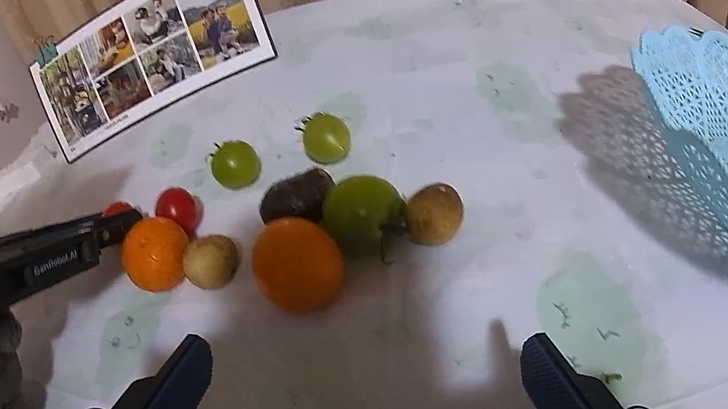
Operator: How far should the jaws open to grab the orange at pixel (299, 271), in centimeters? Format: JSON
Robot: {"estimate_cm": 3.7}
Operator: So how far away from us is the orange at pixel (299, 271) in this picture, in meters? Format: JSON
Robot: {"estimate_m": 0.146}
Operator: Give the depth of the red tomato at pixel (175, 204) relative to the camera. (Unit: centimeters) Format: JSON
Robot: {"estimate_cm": 20.0}
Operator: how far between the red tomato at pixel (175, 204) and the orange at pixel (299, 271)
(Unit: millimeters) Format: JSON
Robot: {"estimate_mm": 104}
